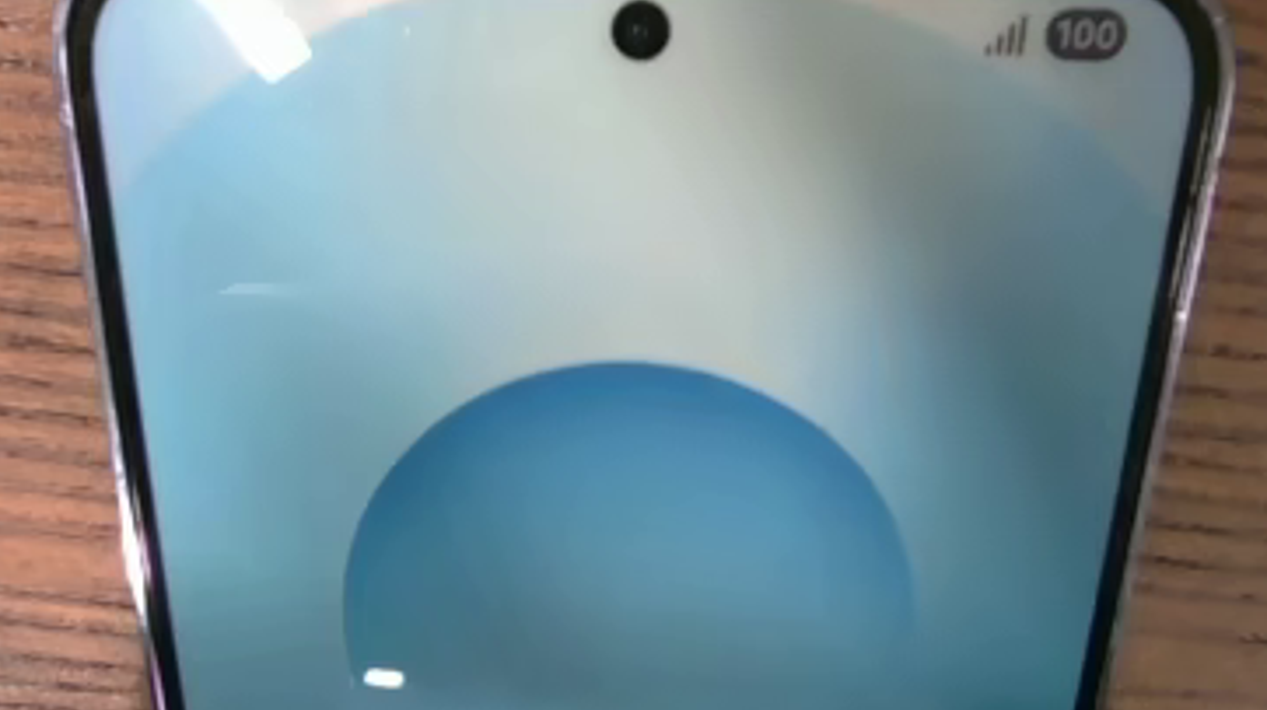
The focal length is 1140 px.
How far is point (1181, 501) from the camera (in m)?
0.087
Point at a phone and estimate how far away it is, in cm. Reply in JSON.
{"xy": [642, 246], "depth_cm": 7.3}
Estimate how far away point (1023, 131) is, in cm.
7.2
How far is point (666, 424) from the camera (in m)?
0.078
